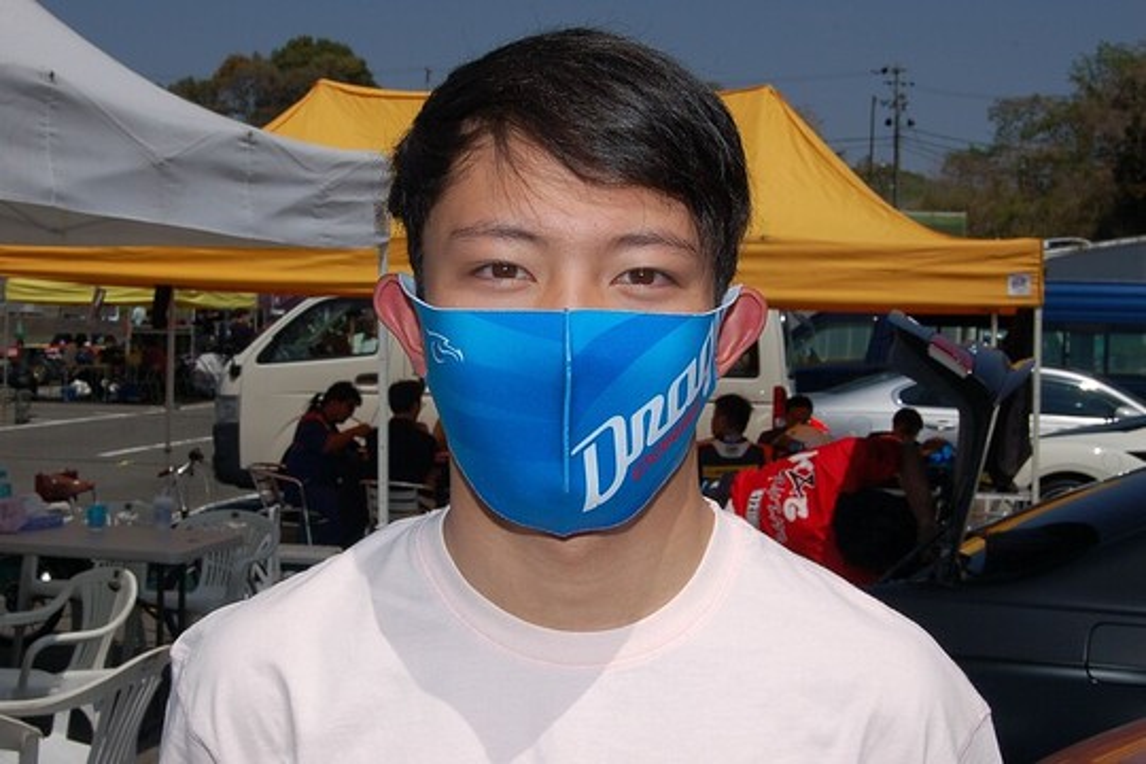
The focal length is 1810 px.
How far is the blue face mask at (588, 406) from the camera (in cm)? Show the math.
Opposite edges: (398, 289), (740, 289)
True span ≈ 16.5 cm
Span in the image = 740 - 398 = 342 px
Depth = focal length * true span / span in the image = 1810 * 16.5 / 342 = 87.3 cm
